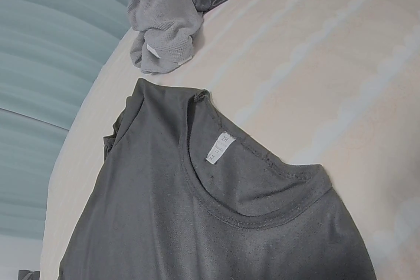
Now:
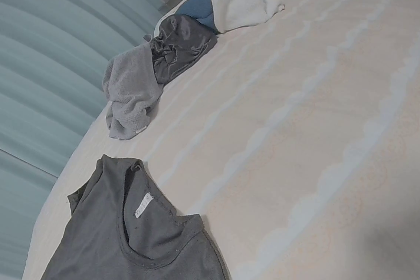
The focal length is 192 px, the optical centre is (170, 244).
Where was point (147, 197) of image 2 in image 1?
[225, 138]
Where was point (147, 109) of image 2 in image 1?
[192, 37]
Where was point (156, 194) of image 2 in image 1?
[237, 134]
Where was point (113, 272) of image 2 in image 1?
[183, 231]
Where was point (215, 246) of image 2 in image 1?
[344, 207]
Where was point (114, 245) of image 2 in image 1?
[180, 198]
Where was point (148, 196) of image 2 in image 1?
[227, 136]
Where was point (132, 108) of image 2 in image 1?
[175, 35]
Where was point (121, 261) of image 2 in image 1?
[196, 218]
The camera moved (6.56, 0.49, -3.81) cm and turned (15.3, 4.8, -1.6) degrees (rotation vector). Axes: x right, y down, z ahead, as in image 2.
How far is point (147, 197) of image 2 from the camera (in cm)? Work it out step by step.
In image 1: (225, 138)
Lens distortion: too large to triangulate
Depth ≈ 22.4 cm
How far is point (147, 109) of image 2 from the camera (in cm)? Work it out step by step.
In image 1: (192, 37)
Lens distortion: too large to triangulate
Depth ≈ 34.3 cm
